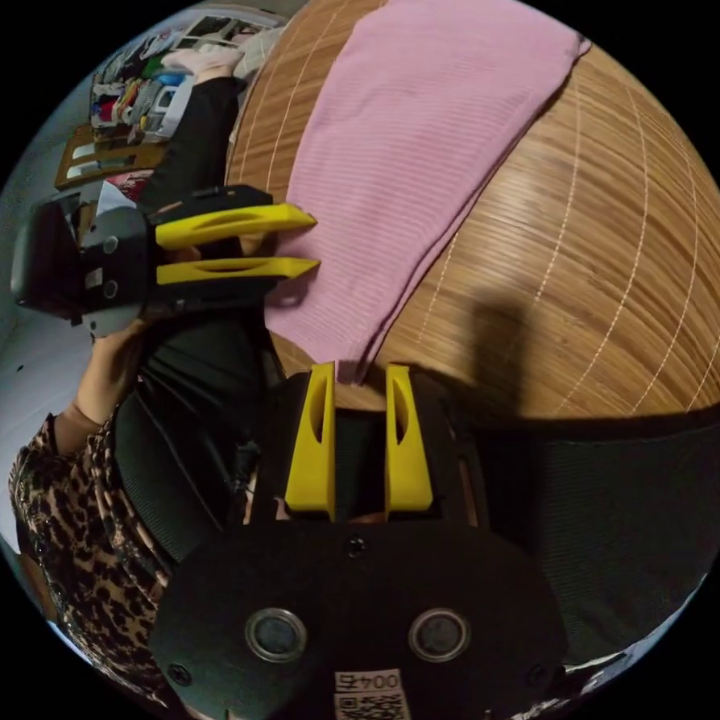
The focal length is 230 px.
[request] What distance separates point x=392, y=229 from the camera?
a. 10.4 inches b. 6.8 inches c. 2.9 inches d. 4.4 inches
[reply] b.
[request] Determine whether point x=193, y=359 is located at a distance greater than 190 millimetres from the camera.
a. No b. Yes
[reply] b.
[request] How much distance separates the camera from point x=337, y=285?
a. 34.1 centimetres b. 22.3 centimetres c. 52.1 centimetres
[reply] b.
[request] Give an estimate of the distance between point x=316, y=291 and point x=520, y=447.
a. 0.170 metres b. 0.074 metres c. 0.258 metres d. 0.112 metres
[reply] c.
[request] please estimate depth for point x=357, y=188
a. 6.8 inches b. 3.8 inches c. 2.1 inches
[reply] a.
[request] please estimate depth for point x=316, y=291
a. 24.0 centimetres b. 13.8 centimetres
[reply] a.
